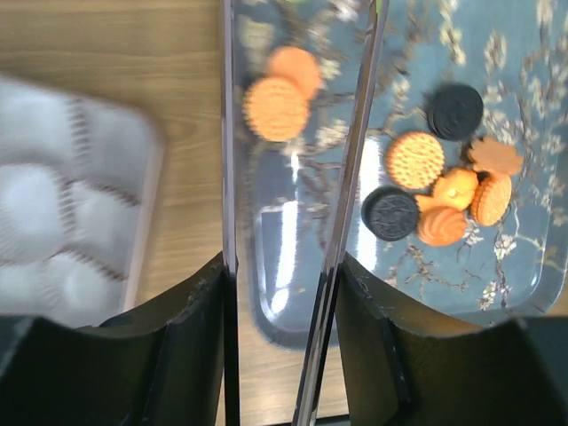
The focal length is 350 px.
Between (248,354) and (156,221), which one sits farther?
(248,354)

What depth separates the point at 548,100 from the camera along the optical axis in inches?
12.11

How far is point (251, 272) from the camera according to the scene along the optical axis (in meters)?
0.310

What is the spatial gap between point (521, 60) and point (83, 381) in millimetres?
373

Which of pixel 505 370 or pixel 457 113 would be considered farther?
pixel 457 113

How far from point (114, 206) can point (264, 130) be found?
0.425ft

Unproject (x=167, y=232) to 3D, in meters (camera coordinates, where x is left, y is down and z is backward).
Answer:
(0.102, 0.015, -0.296)

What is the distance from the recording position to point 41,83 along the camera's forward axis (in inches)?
10.13

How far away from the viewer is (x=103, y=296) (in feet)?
0.914

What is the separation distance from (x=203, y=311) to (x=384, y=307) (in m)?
0.048

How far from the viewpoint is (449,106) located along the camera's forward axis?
0.283m

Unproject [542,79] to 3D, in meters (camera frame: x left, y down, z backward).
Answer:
(-0.225, -0.120, -0.302)

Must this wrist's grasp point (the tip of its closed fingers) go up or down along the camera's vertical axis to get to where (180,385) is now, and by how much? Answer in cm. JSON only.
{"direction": "down", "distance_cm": 2.0}

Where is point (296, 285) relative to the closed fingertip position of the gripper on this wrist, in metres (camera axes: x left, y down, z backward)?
(-0.011, 0.046, -0.168)

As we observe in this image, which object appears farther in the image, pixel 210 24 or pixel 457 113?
pixel 457 113

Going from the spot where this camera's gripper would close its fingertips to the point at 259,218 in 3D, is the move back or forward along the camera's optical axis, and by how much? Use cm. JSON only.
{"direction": "forward", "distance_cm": 15.0}

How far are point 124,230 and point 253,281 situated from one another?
11.6cm

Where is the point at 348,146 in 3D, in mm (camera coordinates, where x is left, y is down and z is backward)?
(-52, -58, -293)

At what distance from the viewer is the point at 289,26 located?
0.266 metres

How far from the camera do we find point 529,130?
1.021ft

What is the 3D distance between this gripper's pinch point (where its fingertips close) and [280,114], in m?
0.147

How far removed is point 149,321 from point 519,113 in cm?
35.0

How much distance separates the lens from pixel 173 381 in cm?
7.1

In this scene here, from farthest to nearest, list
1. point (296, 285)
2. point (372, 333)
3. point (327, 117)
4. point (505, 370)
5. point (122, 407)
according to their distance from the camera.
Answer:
point (296, 285) → point (327, 117) → point (372, 333) → point (122, 407) → point (505, 370)

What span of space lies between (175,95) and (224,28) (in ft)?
0.210

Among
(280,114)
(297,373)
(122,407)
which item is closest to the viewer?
(122,407)

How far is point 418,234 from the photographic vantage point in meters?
0.310
